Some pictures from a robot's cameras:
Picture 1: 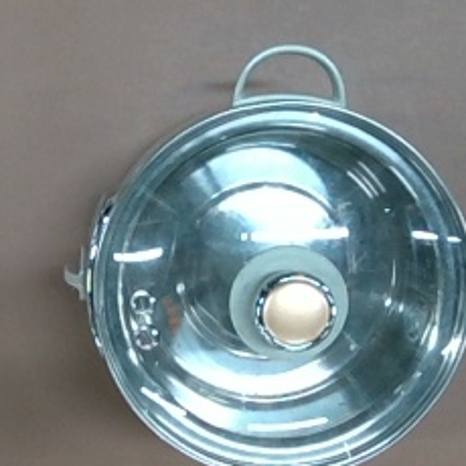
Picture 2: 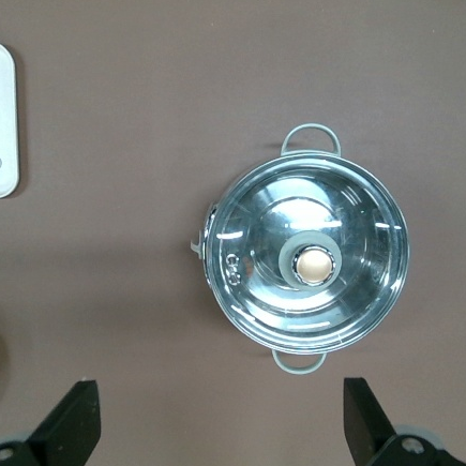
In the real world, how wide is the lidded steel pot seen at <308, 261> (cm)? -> roughly 24.2 centimeters
